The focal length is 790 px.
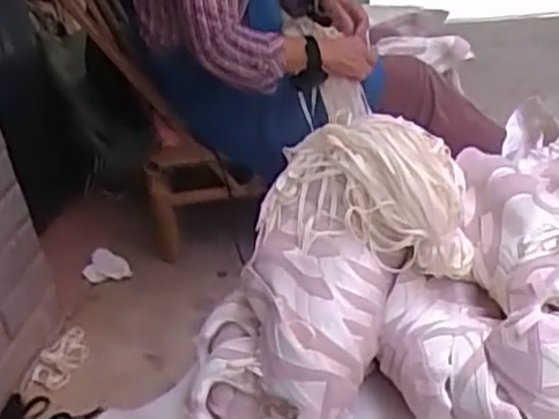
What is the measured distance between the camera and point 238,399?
1.09 metres

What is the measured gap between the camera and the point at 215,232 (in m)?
1.69

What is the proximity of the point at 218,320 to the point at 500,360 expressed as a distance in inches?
16.74

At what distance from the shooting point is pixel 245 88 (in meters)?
1.42

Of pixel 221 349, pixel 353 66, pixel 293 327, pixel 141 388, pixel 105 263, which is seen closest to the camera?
pixel 293 327

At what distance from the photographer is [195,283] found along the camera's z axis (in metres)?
1.54

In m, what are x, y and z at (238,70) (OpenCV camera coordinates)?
(-0.069, -0.239, 1.381)

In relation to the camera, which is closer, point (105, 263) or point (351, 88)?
point (351, 88)

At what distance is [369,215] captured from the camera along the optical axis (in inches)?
43.09

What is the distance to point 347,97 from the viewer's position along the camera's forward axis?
1496mm

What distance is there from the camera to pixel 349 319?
1.03 meters

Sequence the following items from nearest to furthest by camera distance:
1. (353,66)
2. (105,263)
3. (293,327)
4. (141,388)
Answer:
1. (293,327)
2. (141,388)
3. (353,66)
4. (105,263)

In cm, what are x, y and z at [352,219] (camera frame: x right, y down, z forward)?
(10.2, 1.4, 110.1)

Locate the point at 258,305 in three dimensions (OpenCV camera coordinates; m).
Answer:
(-0.028, 0.129, 1.083)

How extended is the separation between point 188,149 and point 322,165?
54.2 centimetres

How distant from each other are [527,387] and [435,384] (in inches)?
4.64

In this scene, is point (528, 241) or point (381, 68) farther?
point (381, 68)

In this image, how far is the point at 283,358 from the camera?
1022 mm

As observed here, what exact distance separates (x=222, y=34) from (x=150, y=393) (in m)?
0.60

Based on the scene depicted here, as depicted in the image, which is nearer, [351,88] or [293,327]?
[293,327]

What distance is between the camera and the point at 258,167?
1536 millimetres

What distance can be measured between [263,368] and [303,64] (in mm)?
585
